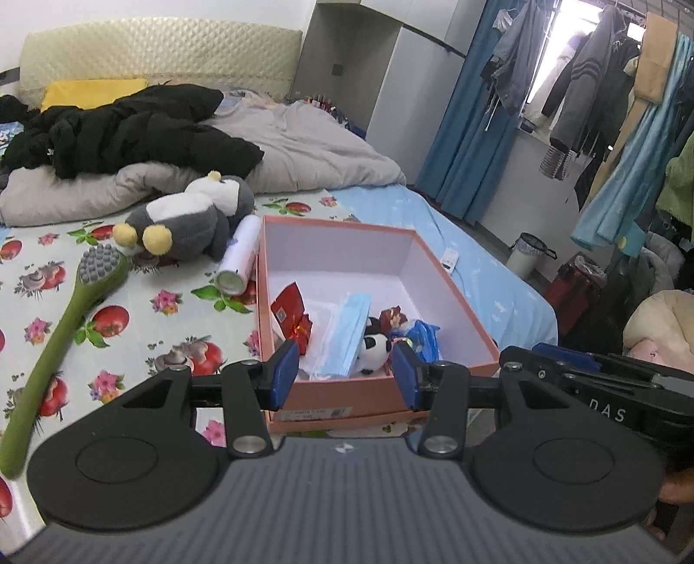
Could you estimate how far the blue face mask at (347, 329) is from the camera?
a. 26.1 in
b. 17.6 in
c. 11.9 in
b
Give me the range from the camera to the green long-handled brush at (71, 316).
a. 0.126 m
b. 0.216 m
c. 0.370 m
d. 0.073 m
c
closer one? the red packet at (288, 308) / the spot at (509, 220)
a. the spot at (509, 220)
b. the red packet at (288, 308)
b
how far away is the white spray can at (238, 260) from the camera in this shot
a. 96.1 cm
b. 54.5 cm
b
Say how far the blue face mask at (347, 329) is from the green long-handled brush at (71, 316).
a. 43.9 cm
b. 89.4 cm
a
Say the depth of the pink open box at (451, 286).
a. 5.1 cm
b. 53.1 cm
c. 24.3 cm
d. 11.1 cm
b
